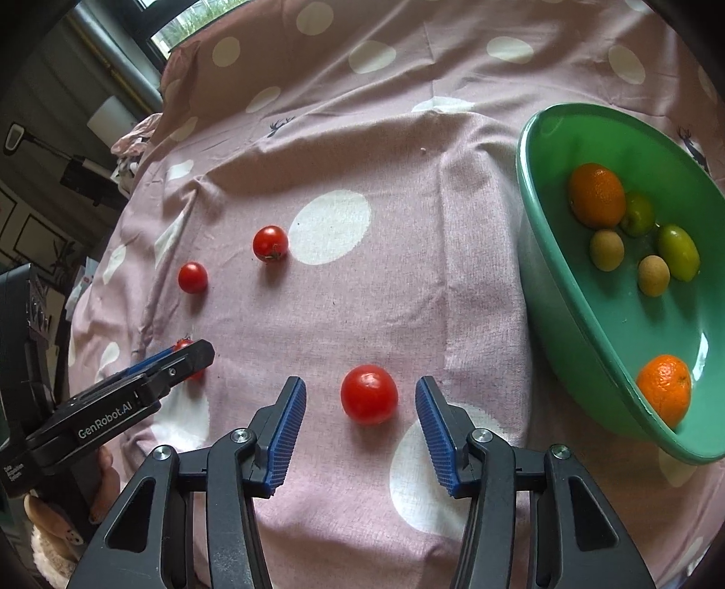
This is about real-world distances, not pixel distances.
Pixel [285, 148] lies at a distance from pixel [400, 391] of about 23 centimeters.
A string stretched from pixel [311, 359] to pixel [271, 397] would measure 4 centimeters.
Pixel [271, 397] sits 17 centimeters from the camera.
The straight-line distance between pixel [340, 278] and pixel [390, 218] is 6 centimeters.
